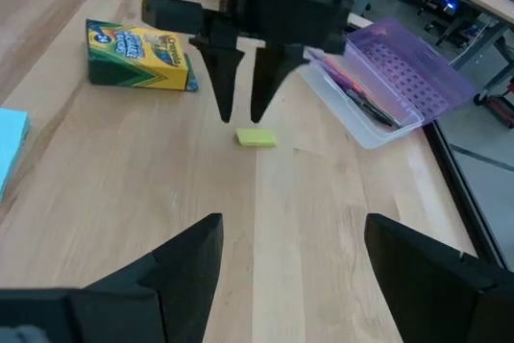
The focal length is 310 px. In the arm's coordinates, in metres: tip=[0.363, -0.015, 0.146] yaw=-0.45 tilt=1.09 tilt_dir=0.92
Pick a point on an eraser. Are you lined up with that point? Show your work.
Eraser: at (257, 138)
Going straight down, the gripper lands at: (200, 330)
Gap right in the picture: about 0.038 m
Gap up in the picture: about 0.202 m
Picture right, in the arm's axes = (cos(yaw), sin(yaw)) = (cos(-0.45), sin(-0.45)) = (0.900, -0.435)
Picture up, in the arm's axes = (-sin(yaw), cos(yaw)) = (0.435, 0.900)
Move = gap right * picture right + gap up * picture up = 0.038 * (0.900, -0.435) + 0.202 * (0.435, 0.900) = (0.122, 0.165) m
New position = tip + move = (0.363, -0.015) + (0.122, 0.165) = (0.485, 0.150) m
Distance to move = sqrt(0.122^2 + 0.165^2) = 0.205 m
Lined up (within 0.02 m)? 0.205 >= 0.02, so no
